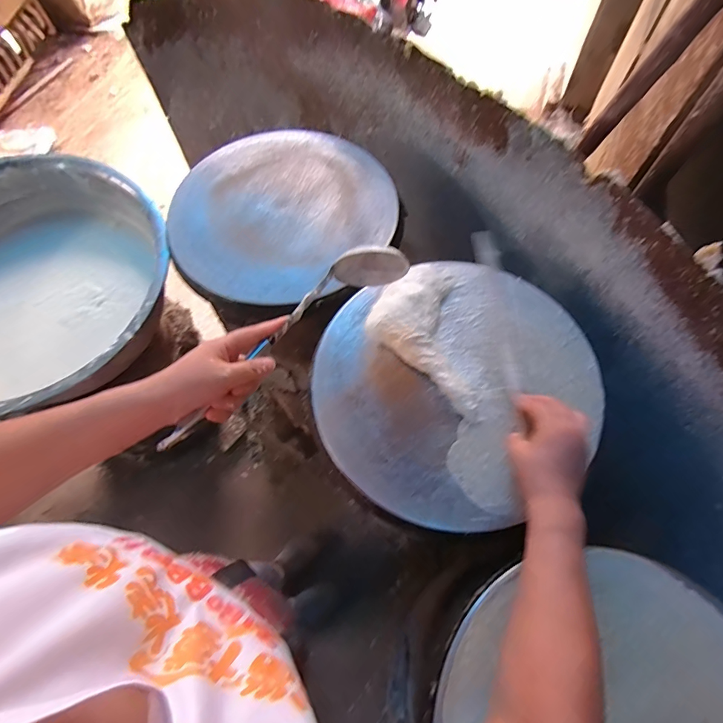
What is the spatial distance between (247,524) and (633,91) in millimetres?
1404

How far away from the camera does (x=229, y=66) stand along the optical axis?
0.925m

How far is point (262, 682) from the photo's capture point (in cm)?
26.7

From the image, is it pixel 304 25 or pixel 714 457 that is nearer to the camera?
pixel 714 457

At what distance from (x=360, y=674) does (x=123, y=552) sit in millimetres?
1095

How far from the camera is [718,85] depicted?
1.624 ft

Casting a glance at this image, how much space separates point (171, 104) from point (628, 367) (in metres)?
1.117

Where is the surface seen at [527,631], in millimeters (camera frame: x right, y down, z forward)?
(133, 215, 326)

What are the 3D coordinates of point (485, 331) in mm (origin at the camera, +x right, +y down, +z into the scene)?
(172, -41, 567)

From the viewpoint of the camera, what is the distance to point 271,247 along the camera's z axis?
658mm

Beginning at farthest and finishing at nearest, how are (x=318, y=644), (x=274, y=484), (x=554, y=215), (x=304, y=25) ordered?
(x=274, y=484)
(x=318, y=644)
(x=304, y=25)
(x=554, y=215)

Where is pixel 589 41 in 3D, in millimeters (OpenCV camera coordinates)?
(987, -1382, 1744)

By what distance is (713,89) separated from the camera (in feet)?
1.641

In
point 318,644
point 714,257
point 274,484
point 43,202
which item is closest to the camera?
point 714,257

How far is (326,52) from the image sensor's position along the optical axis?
82.5 cm

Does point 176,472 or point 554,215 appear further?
point 176,472

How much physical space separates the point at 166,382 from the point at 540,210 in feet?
2.013

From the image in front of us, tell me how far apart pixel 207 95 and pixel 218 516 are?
47.21 inches

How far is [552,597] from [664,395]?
41.6cm

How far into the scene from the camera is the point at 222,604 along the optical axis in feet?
1.043

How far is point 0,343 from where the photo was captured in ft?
2.841

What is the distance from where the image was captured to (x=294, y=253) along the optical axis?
648 millimetres

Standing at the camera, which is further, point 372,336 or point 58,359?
point 58,359
